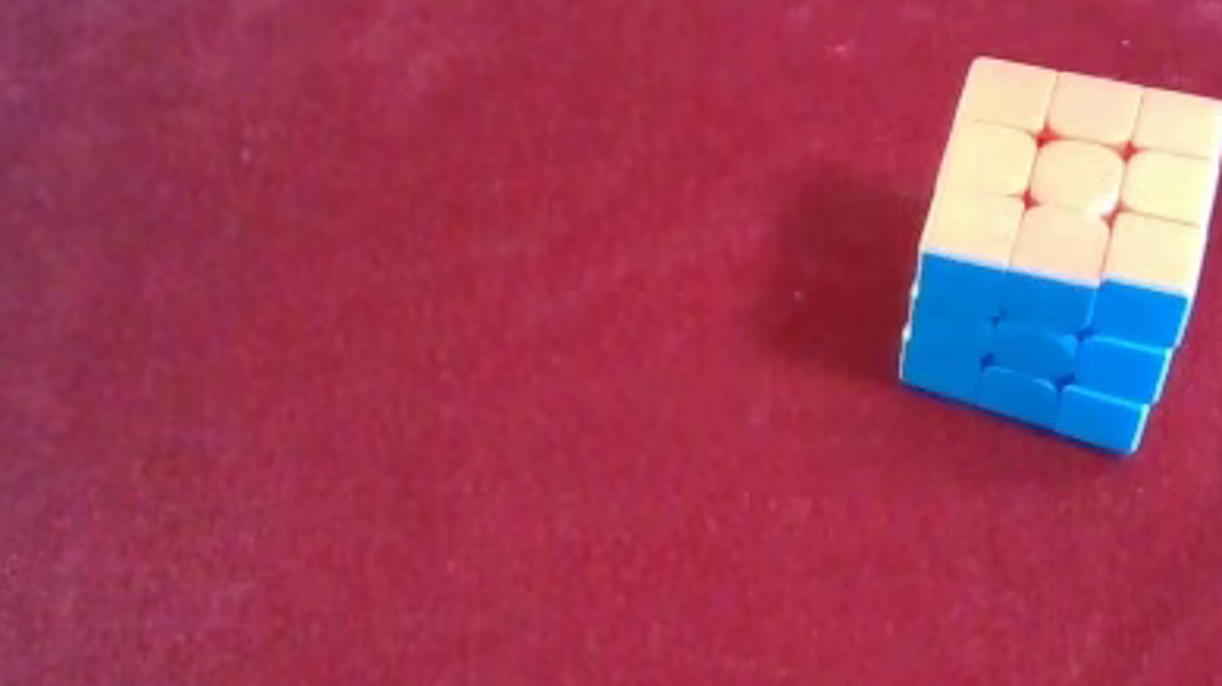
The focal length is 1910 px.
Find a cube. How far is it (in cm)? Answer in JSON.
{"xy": [1073, 198], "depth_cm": 39.8}
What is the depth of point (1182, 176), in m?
0.40
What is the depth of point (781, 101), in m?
0.49
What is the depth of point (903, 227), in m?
0.47
